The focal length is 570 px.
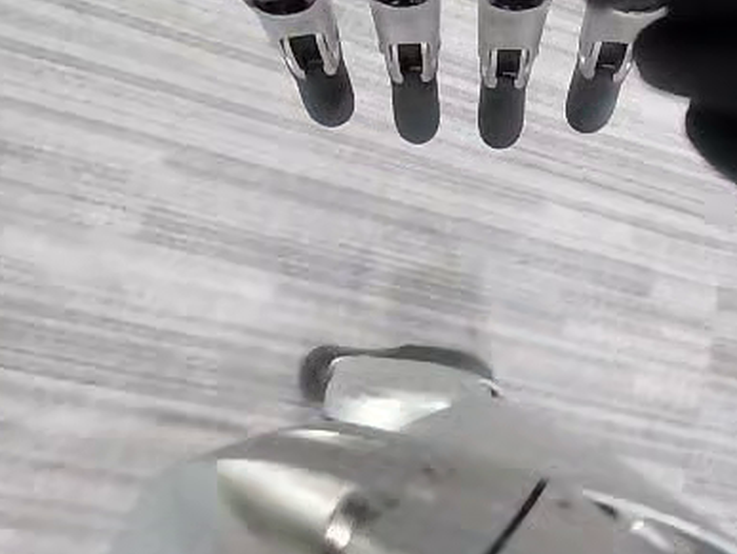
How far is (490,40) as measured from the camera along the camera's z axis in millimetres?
144

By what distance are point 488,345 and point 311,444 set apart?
0.387 m

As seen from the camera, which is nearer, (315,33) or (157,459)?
(315,33)

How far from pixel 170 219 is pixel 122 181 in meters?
0.052

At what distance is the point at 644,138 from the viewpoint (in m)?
0.595

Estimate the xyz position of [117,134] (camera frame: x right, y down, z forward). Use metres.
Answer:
(-0.223, -0.131, 0.580)

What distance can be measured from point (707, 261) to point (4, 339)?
0.699m

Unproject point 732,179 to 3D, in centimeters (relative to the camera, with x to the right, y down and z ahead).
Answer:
(4.7, -1.3, 6.8)

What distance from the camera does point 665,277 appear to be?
23.61 inches

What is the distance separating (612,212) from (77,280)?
0.526 meters

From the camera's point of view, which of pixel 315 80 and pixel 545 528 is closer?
pixel 315 80

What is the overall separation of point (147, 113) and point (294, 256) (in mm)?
183

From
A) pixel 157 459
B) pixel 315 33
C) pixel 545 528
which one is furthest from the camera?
pixel 157 459

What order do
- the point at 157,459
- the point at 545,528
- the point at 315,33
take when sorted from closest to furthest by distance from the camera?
the point at 315,33 < the point at 545,528 < the point at 157,459

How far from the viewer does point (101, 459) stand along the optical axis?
1.886 ft

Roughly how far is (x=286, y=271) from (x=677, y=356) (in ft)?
1.419

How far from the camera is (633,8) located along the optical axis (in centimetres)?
6.9

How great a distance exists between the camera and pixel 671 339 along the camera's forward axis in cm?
60.0

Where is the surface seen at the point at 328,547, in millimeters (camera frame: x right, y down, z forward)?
(-10, 72, 161)

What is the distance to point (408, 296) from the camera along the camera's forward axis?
0.591m

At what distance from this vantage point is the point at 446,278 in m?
0.593

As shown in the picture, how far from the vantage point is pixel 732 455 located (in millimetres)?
605
